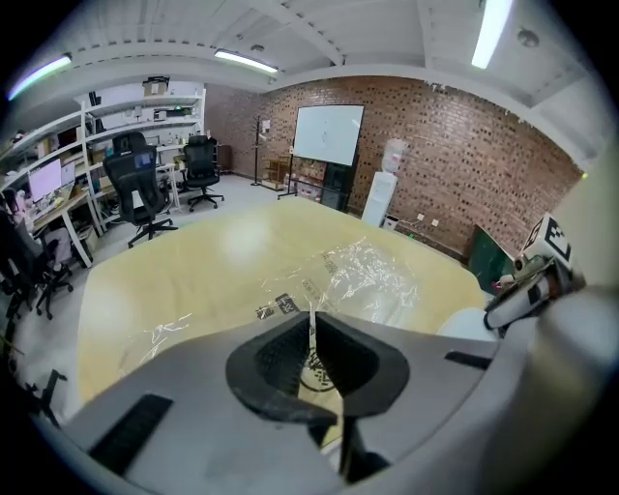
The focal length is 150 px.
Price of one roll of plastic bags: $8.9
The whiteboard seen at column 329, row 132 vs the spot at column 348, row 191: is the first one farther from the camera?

No

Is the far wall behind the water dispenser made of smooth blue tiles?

No, that wall is made of reddish-brown brick.

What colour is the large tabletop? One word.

Yellow

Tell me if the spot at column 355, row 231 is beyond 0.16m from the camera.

Yes

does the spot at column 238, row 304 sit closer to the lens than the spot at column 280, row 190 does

Yes

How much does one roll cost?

$8.9 per roll

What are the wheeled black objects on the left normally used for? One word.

Sitting

